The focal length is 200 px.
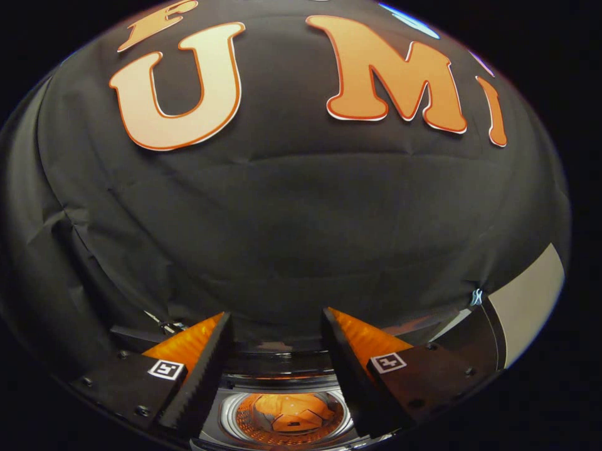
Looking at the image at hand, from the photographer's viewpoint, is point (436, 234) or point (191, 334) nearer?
point (191, 334)

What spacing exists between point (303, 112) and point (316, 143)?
7.0cm

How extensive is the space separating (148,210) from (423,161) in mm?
635

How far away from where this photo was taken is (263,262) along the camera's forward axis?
0.47 metres

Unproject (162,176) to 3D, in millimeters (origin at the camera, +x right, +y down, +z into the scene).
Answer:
(-276, -118, 328)

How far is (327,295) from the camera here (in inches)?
21.45

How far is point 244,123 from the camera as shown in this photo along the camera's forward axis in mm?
300

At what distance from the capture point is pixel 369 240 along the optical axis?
17.80 inches

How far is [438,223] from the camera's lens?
1.470 ft

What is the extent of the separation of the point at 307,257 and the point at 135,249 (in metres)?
0.47

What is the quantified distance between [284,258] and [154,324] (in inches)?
25.83

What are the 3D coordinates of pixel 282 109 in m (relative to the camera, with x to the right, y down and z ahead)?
(-0.024, -0.230, 0.295)

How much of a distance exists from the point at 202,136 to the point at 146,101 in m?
0.17

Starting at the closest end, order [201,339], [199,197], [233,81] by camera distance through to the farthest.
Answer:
[201,339] < [233,81] < [199,197]

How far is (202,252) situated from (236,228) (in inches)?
4.93

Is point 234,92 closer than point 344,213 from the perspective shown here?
Yes

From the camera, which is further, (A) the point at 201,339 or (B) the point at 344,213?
(B) the point at 344,213

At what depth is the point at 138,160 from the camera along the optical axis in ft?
0.97

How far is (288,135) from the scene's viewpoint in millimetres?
322

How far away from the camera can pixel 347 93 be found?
283 millimetres

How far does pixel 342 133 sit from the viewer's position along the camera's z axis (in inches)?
12.88

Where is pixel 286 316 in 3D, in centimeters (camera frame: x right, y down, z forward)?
(-3.9, 34.1, 59.6)

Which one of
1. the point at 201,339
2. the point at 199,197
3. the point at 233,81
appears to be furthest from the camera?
the point at 199,197
